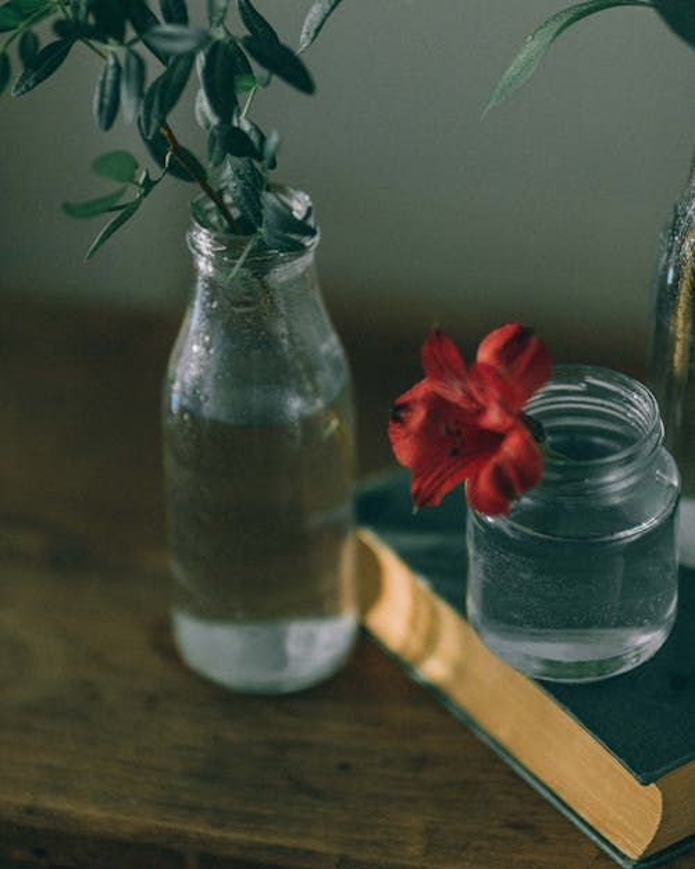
how big is the glass vessel @ (259, 470) lengthwise

About 17.9 centimetres.

Not the length, the width: how wide is the red flower @ (473, 420)?

About 5.9 centimetres.

To grasp the glass vessel @ (259, 470), what opening width is needed?

About 6.6 centimetres.

